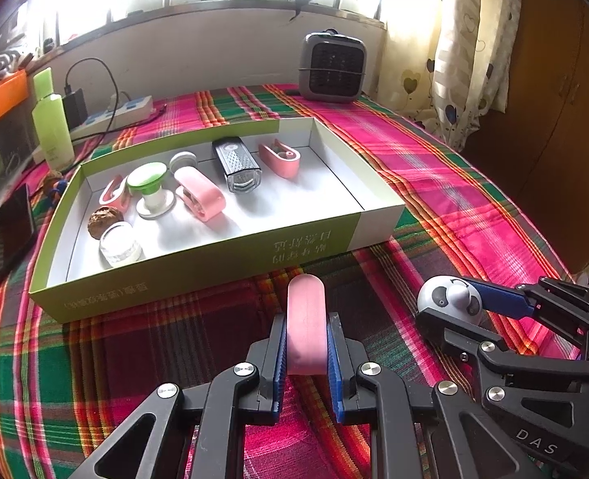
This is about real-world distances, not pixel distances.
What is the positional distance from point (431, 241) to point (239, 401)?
17.8cm

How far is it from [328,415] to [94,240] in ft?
0.652

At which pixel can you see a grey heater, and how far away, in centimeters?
(333, 66), 35.5 centimeters

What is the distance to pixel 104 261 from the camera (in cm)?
14.0

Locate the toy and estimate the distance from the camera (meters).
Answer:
[449, 300], 0.122 meters

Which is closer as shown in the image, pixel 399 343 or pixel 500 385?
pixel 500 385

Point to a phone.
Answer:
(14, 232)

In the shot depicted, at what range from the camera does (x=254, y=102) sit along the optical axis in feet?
1.232

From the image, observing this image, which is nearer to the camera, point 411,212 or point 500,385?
point 500,385

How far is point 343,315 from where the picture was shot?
13.3cm

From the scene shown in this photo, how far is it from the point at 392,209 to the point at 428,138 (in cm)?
29.9

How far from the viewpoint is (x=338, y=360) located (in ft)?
0.265

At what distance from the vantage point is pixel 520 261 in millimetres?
175

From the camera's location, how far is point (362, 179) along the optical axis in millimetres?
187

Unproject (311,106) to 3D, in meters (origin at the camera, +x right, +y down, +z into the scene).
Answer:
(0.027, -0.225, 0.382)

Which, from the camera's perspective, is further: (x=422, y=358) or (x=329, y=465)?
(x=422, y=358)

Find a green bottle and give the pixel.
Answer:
(52, 122)

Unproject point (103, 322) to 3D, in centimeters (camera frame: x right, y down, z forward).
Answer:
(-11.5, 4.7, 11.2)

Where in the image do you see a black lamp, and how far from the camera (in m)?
(236, 165), 0.183 m

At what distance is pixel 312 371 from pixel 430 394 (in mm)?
52

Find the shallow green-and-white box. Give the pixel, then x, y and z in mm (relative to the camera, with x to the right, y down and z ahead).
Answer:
(208,265), at (-44, 13, 123)

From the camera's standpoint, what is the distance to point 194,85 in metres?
0.474

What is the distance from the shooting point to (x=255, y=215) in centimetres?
18.0
